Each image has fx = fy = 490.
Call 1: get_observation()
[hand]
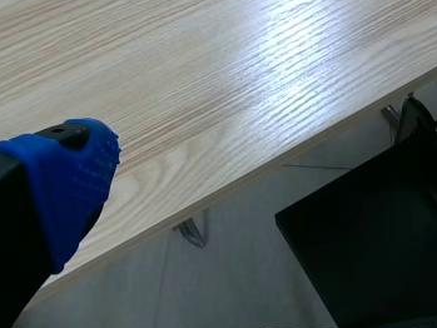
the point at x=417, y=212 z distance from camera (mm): 478
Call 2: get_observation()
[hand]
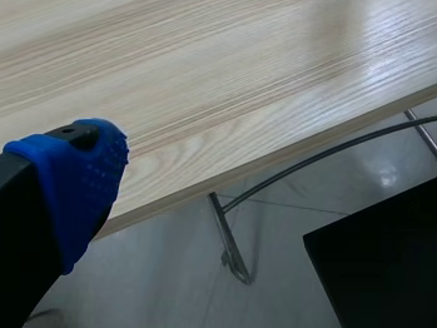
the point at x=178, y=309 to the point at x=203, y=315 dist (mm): 56
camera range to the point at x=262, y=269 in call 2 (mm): 1047
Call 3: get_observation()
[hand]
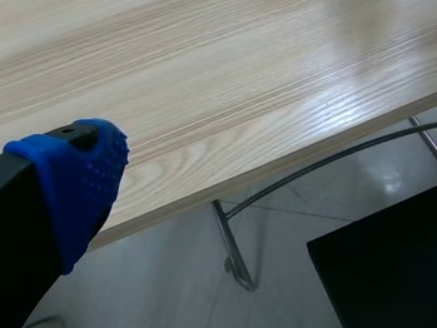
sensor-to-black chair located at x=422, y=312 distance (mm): 457
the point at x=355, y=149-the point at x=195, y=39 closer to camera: point at x=195, y=39
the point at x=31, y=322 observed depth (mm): 1126
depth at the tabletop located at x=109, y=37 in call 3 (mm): 413
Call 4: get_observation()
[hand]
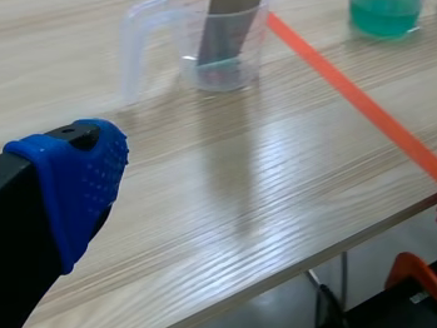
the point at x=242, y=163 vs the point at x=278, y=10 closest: point at x=242, y=163
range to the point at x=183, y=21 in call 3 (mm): 403
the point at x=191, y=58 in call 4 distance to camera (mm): 408
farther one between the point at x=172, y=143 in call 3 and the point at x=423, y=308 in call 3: point at x=423, y=308 in call 3
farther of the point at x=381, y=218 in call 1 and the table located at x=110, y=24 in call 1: point at x=381, y=218 in call 1
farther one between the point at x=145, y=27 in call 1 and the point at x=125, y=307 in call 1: point at x=125, y=307 in call 1
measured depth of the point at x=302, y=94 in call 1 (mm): 294
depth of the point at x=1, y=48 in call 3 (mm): 435
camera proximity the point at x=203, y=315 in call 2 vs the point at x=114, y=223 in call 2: point at x=114, y=223 in call 2
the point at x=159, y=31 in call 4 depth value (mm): 514
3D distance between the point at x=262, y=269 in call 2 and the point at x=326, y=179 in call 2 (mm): 250
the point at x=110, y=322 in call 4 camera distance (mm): 297
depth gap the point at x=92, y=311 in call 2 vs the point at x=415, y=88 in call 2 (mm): 783
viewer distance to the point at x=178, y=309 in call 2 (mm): 1048
